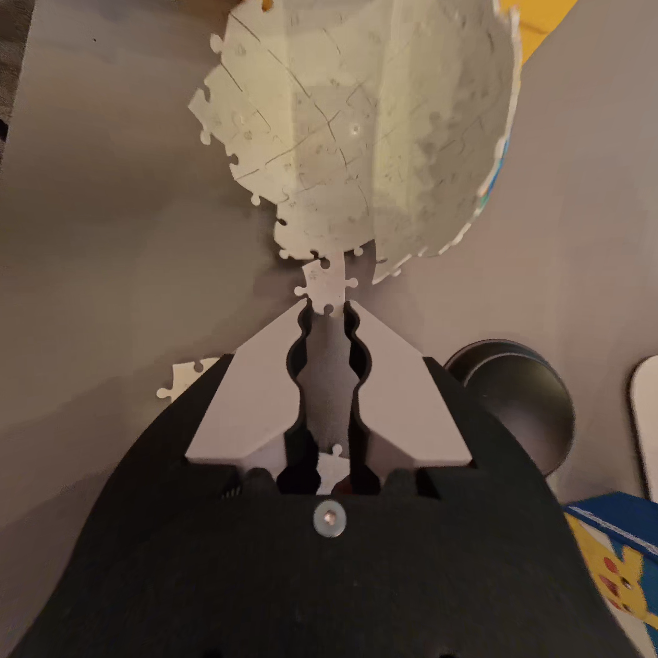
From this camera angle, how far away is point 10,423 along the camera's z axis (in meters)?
0.147

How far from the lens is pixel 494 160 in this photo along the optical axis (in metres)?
0.093

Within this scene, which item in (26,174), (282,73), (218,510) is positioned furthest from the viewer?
(26,174)

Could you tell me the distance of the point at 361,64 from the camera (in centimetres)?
14.2

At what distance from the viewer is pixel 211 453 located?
64mm

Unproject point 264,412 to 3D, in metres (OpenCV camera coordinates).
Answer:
(-0.017, 0.022, 0.074)

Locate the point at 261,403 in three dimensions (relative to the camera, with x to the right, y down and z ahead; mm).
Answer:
(-19, 21, 77)

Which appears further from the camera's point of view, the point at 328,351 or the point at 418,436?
the point at 328,351

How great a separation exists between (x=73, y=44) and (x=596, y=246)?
385mm

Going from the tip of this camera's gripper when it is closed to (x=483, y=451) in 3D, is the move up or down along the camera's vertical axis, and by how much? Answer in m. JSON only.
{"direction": "down", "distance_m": 0.044}

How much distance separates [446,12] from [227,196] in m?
0.138

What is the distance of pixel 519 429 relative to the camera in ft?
0.528

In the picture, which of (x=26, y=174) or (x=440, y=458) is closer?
(x=440, y=458)

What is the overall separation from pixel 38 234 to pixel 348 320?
19.2 centimetres

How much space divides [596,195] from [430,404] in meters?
0.244

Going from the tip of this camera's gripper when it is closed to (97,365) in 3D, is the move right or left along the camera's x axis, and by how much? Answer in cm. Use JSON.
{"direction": "left", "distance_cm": 13.1}

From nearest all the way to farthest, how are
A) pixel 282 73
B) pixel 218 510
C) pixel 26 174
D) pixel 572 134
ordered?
pixel 218 510 < pixel 282 73 < pixel 26 174 < pixel 572 134

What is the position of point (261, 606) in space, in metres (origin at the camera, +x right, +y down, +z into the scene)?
(-0.010, 0.040, 0.040)

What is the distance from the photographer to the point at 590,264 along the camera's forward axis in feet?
0.643

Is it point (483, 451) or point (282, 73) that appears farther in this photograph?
point (282, 73)

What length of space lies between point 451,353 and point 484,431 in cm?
11.5

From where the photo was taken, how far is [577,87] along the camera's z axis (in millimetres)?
218

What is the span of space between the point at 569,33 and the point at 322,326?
12.48 inches

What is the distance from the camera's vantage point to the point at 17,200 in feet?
0.543

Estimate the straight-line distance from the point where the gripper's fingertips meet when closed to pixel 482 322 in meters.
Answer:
0.105

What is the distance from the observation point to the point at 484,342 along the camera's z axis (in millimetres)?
177

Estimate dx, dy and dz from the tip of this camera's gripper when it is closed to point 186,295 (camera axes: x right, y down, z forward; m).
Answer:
(-0.086, -0.005, 0.014)
